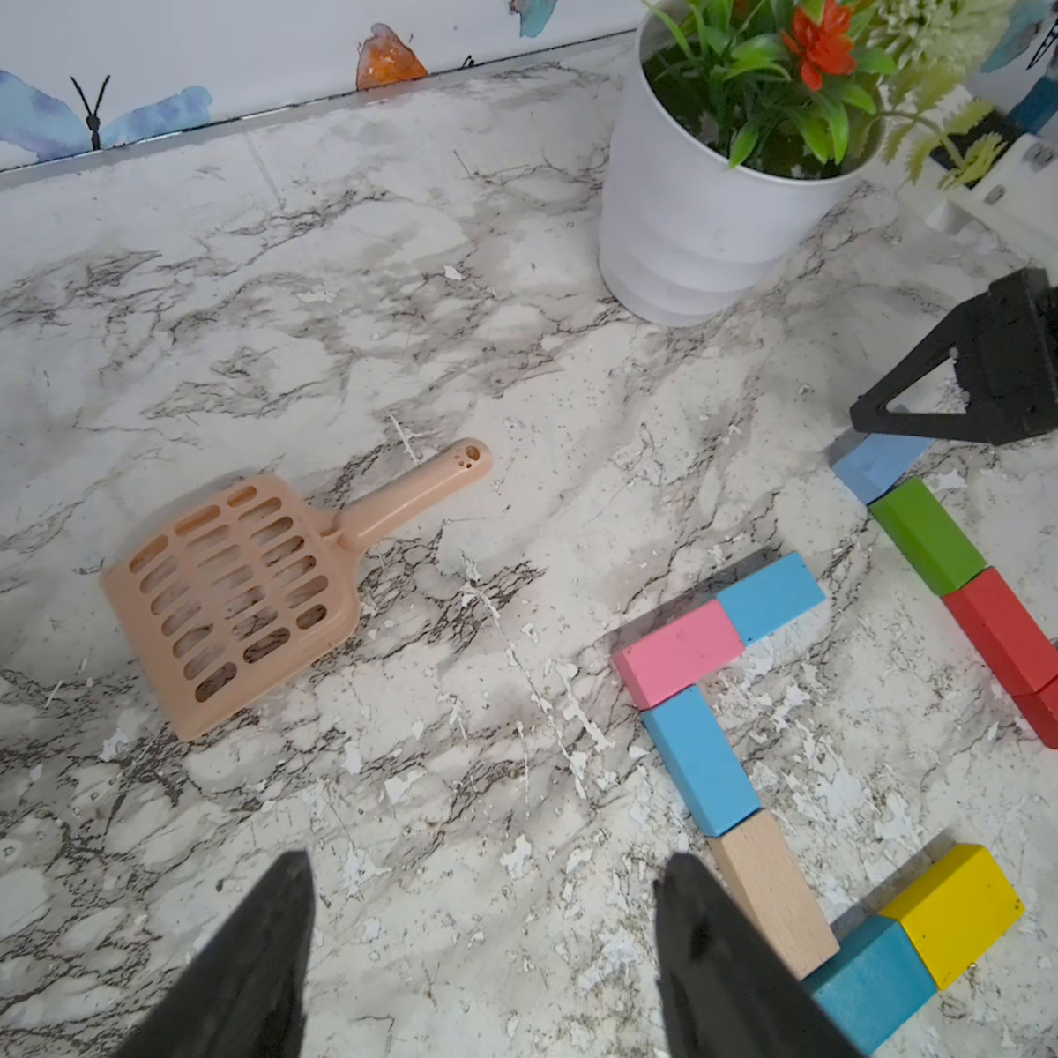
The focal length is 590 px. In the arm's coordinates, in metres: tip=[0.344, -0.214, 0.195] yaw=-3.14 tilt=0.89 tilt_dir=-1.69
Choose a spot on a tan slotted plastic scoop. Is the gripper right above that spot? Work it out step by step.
Tan slotted plastic scoop: pixel (233, 596)
Where the gripper would land: (420, 835)
Gap right in the image ≈ -0.089 m
Gap up in the image ≈ 0.092 m
Image right, in the arm's axes = (cos(yaw), sin(yaw)) = (cos(-3.14), sin(-3.14)) = (-1.000, -0.002)
Image up, in the arm's axes = (-sin(yaw), cos(yaw)) = (0.002, -1.000)
Move = gap right × image right + gap up × image up = -0.089 × (-1.000, -0.002) + 0.092 × (0.002, -1.000) = (0.089, -0.092) m
Goal = tip + move = (0.344, -0.214) + (0.089, -0.092) = (0.433, -0.306) m
Distance to move = √(0.089² + (-0.092)²) = 0.128 m
Lined up (within 0.02 m)? 0.128 ≥ 0.02, so no
